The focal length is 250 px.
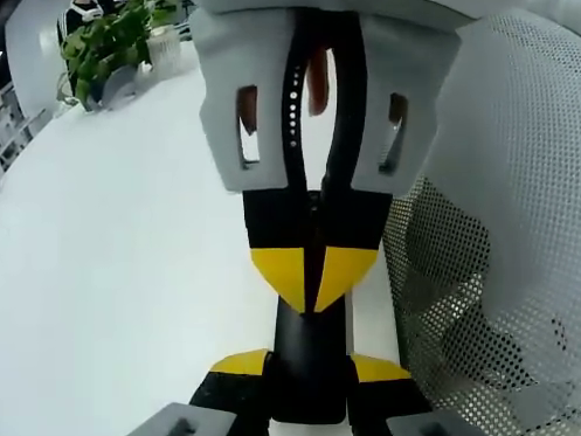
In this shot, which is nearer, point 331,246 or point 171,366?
point 331,246

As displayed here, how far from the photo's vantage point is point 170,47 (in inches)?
16.62

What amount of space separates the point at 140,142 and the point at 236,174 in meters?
0.288

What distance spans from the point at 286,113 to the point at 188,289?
12.8cm

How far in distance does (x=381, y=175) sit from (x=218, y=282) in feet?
0.394

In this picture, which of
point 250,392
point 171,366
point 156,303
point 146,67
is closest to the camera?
point 250,392

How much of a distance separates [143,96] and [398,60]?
556mm

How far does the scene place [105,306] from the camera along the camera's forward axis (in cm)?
13.8

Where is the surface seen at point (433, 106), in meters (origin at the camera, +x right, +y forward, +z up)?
(0.048, 0.068, 0.039)

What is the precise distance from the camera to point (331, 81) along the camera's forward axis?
0.368 metres

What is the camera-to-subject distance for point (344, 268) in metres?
0.100

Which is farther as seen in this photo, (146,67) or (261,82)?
(146,67)

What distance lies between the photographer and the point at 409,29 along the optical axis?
53mm

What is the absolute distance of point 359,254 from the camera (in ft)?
0.316

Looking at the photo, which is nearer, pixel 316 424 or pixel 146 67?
pixel 316 424

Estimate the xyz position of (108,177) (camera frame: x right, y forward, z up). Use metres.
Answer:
(-0.224, 0.238, 0.052)

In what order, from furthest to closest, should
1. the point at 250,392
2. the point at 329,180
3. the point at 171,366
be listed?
the point at 171,366 > the point at 329,180 > the point at 250,392

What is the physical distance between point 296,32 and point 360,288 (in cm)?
13.9

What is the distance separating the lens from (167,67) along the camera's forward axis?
459 mm

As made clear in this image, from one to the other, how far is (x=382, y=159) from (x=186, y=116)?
321 millimetres

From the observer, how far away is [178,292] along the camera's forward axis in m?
0.147

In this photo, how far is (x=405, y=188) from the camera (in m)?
0.084

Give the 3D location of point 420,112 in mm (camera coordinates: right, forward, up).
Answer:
(43, 70, 36)
